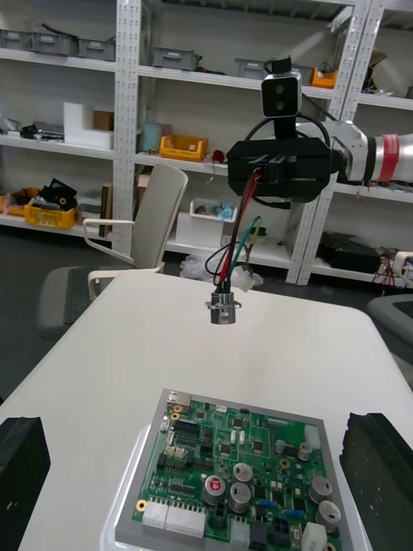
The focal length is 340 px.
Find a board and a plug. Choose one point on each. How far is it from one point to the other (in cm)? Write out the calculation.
Board: pixel (189, 448), depth: about 33.8 cm
Plug: pixel (223, 308), depth: about 31.7 cm
Difference across the image: about 14.7 cm
Depth difference = 33.8 - 31.7 = 2.1 cm
Straight-line distance = sqrt(difference across the image^2 + depth difference^2) = sqrt(14.7^2 + 2.1^2) = 14.8 cm
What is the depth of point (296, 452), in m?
0.343
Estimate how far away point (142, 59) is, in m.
2.348
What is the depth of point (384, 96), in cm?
223.2
